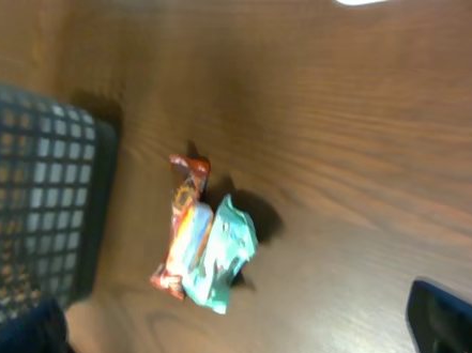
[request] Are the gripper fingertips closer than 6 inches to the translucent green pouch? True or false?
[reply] false
